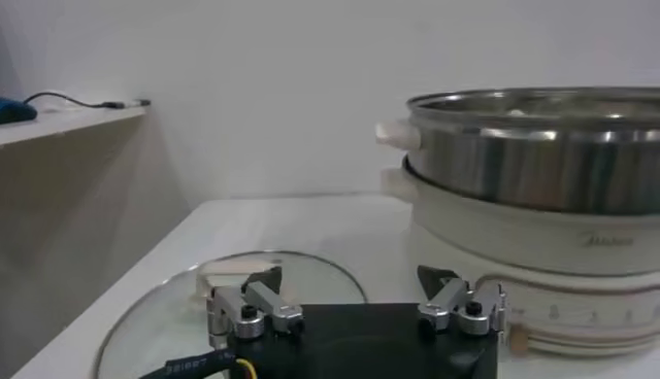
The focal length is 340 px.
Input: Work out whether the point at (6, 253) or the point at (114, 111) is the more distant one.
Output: the point at (6, 253)
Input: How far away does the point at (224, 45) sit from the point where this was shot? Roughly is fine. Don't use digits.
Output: sixty-five centimetres
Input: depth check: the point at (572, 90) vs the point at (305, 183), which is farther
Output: the point at (305, 183)
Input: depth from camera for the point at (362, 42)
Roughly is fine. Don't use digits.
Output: sixty-three centimetres
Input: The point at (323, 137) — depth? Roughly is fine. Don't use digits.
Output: seventy centimetres
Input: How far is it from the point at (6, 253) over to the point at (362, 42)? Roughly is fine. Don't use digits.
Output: ninety-eight centimetres
